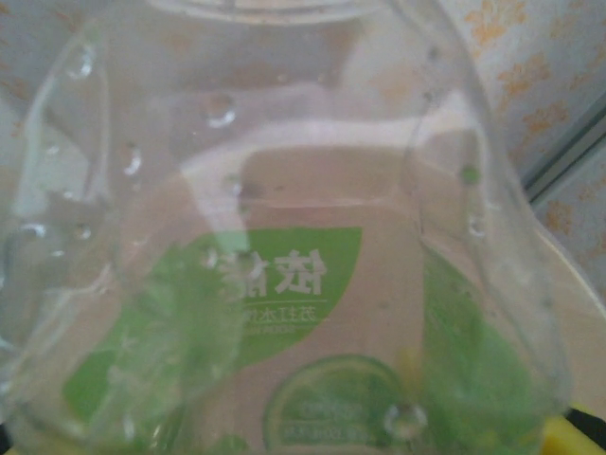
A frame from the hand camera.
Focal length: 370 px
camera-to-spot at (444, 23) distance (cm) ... 33
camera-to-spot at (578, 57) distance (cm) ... 38
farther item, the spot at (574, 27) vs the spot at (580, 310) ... spot at (574, 27)
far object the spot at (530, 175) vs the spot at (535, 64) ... spot at (530, 175)
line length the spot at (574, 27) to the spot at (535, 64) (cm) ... 4
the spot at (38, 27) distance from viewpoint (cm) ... 28
